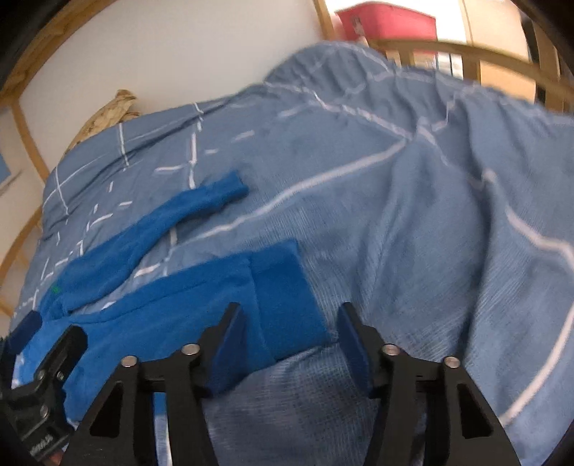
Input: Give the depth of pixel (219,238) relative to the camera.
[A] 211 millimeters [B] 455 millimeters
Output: A
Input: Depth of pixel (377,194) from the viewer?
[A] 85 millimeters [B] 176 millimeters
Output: B
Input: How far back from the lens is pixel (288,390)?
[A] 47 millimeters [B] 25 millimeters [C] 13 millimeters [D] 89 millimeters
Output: D
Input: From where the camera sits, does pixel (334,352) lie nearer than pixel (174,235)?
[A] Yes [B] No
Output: A
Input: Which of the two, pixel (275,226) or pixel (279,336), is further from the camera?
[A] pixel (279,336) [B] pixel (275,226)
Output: B
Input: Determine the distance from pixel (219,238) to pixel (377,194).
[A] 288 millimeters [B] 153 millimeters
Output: B
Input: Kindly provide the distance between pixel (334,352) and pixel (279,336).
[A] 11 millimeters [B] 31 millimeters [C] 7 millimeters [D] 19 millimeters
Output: B
